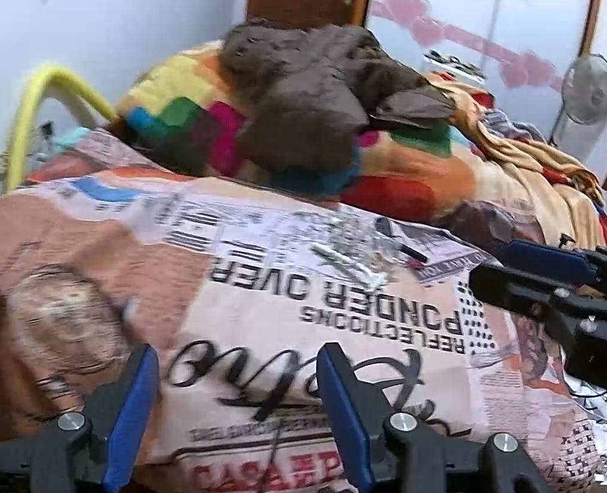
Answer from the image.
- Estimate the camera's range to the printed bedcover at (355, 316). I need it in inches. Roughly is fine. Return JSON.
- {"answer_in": 16}
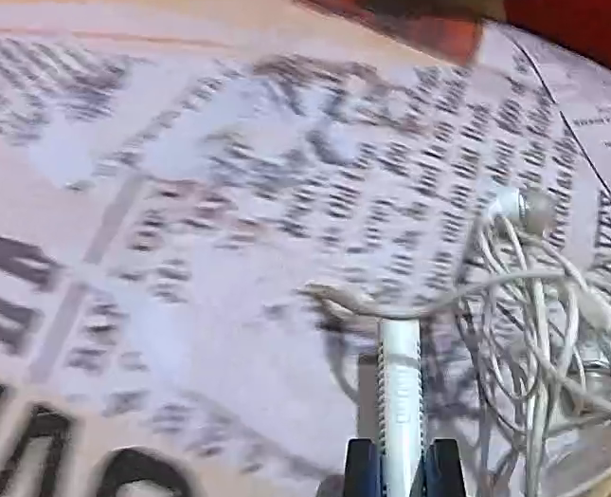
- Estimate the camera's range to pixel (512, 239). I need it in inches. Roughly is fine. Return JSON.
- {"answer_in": 6}
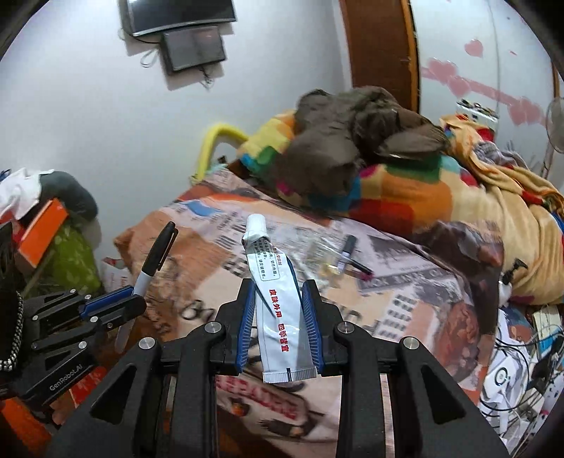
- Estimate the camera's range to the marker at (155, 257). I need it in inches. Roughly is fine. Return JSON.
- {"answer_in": 6}
